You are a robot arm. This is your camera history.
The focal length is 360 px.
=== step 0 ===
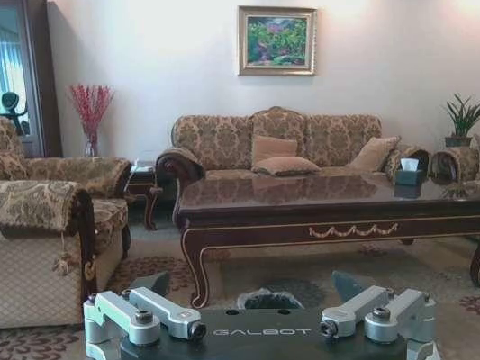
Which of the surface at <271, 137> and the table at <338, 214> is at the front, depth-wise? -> the table at <338, 214>
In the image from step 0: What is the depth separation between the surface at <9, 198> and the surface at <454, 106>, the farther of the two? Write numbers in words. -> two hundred sixty-eight centimetres
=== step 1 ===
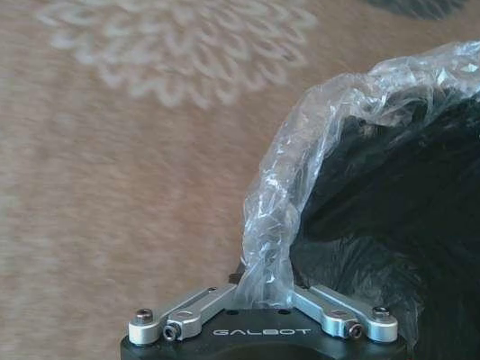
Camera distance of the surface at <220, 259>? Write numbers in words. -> forty-five centimetres
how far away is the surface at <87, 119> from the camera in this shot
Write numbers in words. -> forty-eight centimetres
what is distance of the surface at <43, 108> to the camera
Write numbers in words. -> forty-seven centimetres
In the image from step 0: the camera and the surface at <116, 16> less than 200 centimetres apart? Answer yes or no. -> no
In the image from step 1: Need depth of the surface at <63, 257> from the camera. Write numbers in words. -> forty-one centimetres
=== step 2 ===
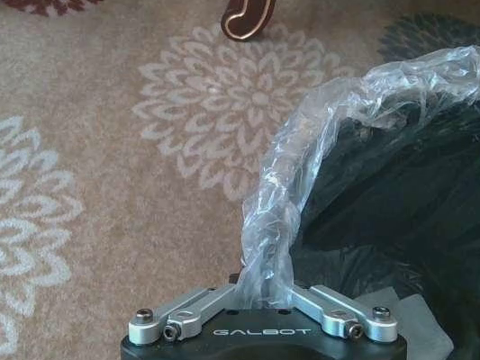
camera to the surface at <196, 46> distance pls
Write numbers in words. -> seventy-three centimetres
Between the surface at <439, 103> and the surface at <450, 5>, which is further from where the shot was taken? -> the surface at <450, 5>
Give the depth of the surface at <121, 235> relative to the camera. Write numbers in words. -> fifty-one centimetres
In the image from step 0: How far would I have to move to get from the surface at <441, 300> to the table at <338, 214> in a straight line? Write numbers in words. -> seventy centimetres
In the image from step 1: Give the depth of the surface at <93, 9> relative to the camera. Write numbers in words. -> fifty-five centimetres
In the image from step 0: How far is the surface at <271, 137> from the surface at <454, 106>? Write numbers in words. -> two hundred thirteen centimetres
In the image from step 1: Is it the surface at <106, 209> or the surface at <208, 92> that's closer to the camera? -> the surface at <106, 209>
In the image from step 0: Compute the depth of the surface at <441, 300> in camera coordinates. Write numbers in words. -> one hundred seventy-eight centimetres
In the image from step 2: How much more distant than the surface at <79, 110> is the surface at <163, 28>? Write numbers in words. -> thirteen centimetres
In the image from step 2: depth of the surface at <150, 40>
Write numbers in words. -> seventy-one centimetres
